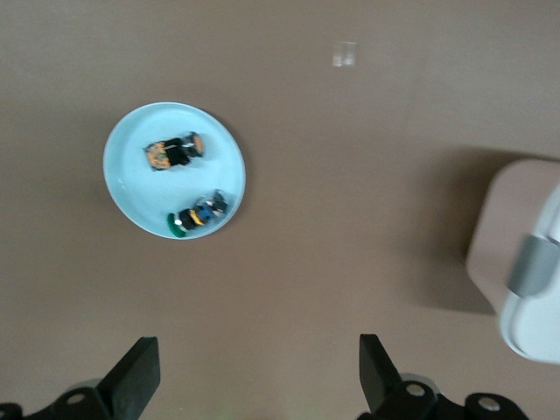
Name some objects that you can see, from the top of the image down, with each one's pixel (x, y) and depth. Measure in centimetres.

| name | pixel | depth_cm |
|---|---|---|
| clear plastic piece | [345, 52] | 41.7 |
| small toy figure | [161, 155] | 42.9 |
| light blue plate | [145, 196] | 47.5 |
| small toy figure | [207, 209] | 44.6 |
| white plastic container | [514, 256] | 36.3 |

